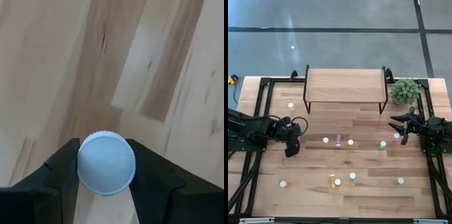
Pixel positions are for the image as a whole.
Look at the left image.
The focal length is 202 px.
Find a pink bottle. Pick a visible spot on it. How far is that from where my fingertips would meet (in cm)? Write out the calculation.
Where the fingertips would meet: at (105, 149), depth: about 11.0 cm
Pink bottle: at (106, 163), depth: about 8.4 cm
Forward = object depth - fingertip depth = 8.4 - 11.0 = -2.6 cm
Right of the fingertips: about -0.2 cm
Down from the fingertips: about 0.2 cm
Total distance = sqrt(forward^2 + right^2 + down^2) = sqrt((-2.6)^2 + (-0.2)^2 + 0.2^2) = 2.6 cm
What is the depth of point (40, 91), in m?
0.17
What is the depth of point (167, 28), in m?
0.16
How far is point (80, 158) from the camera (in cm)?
8.5
